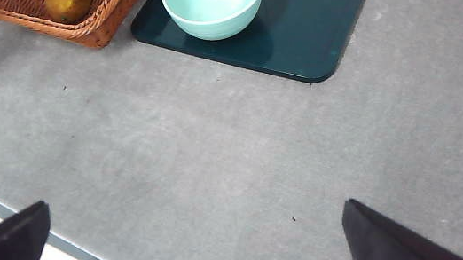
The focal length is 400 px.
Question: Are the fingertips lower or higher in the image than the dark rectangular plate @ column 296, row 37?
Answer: lower

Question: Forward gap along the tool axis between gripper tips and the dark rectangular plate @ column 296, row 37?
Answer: 14 in

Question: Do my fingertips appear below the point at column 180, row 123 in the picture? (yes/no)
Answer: yes

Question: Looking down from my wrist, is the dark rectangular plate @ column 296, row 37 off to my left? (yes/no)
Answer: no

